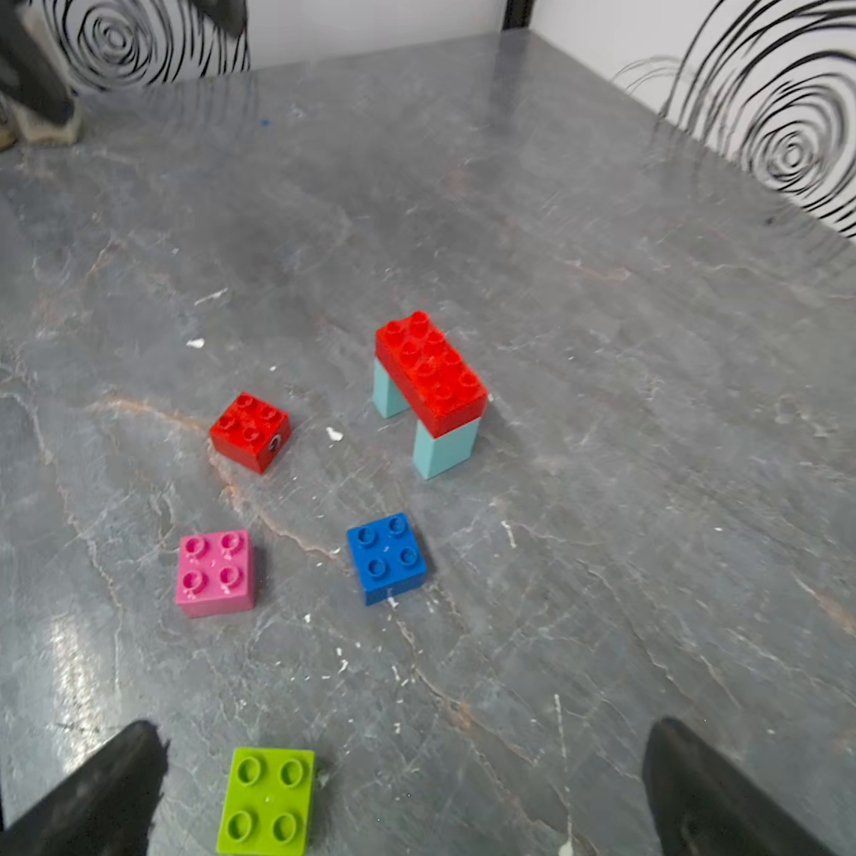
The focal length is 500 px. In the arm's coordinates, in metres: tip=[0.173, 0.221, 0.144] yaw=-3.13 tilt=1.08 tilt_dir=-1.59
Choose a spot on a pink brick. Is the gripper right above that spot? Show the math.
Pink brick: at (214, 564)
Where the gripper would land: (390, 785)
Error right in the picture ≈ -0.086 m
Error up in the picture ≈ 0.081 m
Picture right, in the arm's axes = (cos(yaw), sin(yaw)) = (cos(-3.13), sin(-3.13)) = (-1.000, -0.012)
Picture up, in the arm's axes = (-sin(yaw), cos(yaw)) = (0.012, -1.000)
Move = error right × picture right + error up × picture up = -0.086 × (-1.000, -0.012) + 0.081 × (0.012, -1.000) = (0.087, -0.080) m
Goal = tip + move = (0.173, 0.221) + (0.087, -0.080) = (0.260, 0.141) m
Distance to move = √(0.087² + (-0.080)²) = 0.118 m
Lined up (within 0.02 m)? 0.118 ≥ 0.02, so no
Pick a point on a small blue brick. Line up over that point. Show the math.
Small blue brick: at (384, 548)
Where the gripper would land: (390, 785)
Error right in the picture ≈ -0.006 m
Error up in the picture ≈ 0.091 m
Picture right, in the arm's axes = (cos(yaw), sin(yaw)) = (cos(-3.13), sin(-3.13)) = (-1.000, -0.012)
Picture up, in the arm's axes = (-sin(yaw), cos(yaw)) = (0.012, -1.000)
Move = error right × picture right + error up × picture up = -0.006 × (-1.000, -0.012) + 0.091 × (0.012, -1.000) = (0.007, -0.091) m
Goal = tip + move = (0.173, 0.221) + (0.007, -0.091) = (0.180, 0.130) m
Distance to move = √(0.007² + (-0.091)²) = 0.091 m
Lined up before moving (within 0.02 m)? 0.091 ≥ 0.02, so no
